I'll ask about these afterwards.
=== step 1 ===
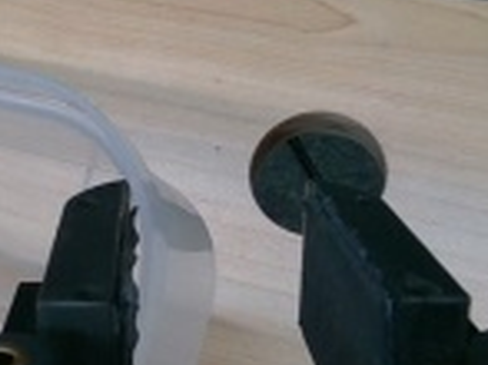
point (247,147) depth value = 28.1 centimetres.
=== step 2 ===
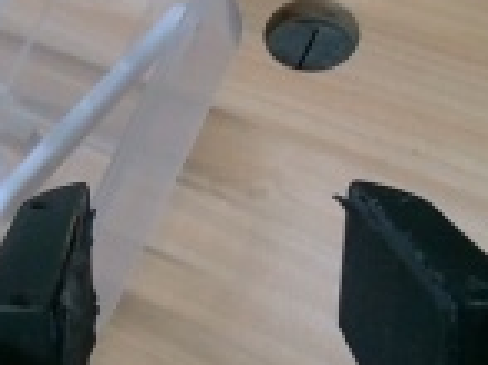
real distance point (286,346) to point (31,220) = 23.6 centimetres.
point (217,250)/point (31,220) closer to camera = Point (31,220).
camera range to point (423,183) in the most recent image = 34.7 centimetres.
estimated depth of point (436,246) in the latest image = 8.5 centimetres.
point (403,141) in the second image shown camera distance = 35.8 centimetres.
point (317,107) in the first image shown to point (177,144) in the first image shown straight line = 5.6 centimetres.
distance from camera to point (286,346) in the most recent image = 31.4 centimetres.
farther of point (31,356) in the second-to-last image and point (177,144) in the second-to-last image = Point (177,144) in the second-to-last image.
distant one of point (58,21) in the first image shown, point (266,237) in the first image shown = Point (58,21) in the first image shown.
